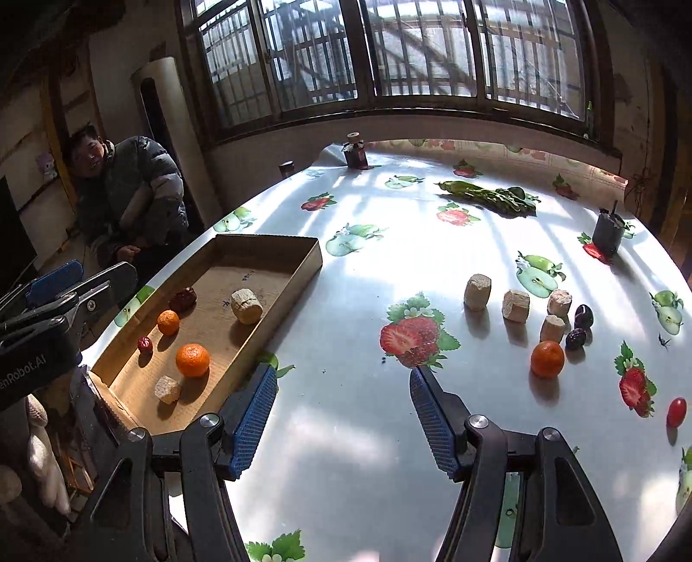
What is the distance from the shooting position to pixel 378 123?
112.8cm

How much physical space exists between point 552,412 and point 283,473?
0.221 meters

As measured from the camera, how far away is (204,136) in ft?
5.206

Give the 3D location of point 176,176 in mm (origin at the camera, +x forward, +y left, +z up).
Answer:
(846, 673, 497)

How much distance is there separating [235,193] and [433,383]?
2.150 meters

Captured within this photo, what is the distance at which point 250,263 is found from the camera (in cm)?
37.4

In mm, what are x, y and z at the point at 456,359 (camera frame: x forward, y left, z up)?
(213, -100, -53)

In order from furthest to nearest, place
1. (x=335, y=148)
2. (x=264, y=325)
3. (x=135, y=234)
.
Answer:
(x=135, y=234), (x=335, y=148), (x=264, y=325)

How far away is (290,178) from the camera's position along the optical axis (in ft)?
2.003

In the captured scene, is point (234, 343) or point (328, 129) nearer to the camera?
point (234, 343)

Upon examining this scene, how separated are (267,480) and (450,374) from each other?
17.1cm

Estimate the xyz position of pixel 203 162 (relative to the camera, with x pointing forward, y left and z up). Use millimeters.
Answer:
(1633, 1051, 1035)

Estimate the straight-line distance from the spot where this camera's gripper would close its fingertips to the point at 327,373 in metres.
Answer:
0.102

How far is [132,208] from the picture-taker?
2.542ft

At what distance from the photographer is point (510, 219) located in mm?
365

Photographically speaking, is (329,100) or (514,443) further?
(329,100)

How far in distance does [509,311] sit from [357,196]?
37.1cm

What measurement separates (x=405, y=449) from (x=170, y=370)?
0.835 feet

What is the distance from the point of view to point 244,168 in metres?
1.670

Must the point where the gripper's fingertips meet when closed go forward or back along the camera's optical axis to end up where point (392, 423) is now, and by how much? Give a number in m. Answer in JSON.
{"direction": "forward", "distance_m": 0.054}

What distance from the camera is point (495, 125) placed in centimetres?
86.6

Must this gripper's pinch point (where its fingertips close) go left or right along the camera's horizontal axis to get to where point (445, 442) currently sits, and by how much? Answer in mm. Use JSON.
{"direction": "right", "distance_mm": 32}

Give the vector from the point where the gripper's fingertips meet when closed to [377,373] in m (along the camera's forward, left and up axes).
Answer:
(0.089, -0.029, -0.027)

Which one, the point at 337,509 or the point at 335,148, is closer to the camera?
the point at 337,509

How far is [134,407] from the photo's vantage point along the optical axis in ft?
0.701

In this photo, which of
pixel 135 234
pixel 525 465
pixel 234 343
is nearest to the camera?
pixel 525 465

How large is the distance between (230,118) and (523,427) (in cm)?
237.9
